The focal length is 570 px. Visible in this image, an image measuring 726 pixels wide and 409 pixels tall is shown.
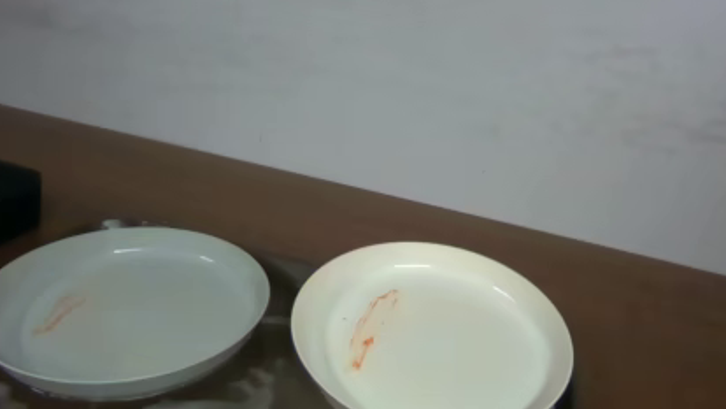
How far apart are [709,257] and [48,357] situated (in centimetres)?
59.2

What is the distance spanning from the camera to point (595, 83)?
54.6 centimetres

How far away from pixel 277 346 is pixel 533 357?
0.176m

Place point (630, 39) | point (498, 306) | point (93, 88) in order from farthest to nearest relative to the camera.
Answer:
point (93, 88), point (630, 39), point (498, 306)

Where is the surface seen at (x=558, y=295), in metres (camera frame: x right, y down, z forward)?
(0.173, 0.081, 0.494)

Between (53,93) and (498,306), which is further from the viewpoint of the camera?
(53,93)

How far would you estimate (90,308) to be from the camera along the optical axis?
401 mm

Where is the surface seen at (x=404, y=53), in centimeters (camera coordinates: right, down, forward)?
(4.3, -15.4, 59.6)

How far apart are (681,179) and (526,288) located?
0.808 feet

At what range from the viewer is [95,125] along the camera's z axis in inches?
29.98

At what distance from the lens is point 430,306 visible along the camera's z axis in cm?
42.4

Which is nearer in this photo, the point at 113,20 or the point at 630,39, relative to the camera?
the point at 630,39

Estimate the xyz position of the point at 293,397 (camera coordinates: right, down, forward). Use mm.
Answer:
(-42, 118, 342)

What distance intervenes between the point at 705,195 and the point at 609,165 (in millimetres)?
95

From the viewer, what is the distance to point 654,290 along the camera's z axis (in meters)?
0.520

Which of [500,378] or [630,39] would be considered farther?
[630,39]

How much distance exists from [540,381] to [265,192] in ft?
1.221

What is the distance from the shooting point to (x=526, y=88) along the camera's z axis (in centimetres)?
56.8

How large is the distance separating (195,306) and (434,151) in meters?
0.317

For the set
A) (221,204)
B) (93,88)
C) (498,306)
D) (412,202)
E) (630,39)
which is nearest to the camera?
(498,306)

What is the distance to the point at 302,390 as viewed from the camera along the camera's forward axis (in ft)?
1.139

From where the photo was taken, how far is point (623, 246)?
0.592 meters

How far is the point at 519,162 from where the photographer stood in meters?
0.597
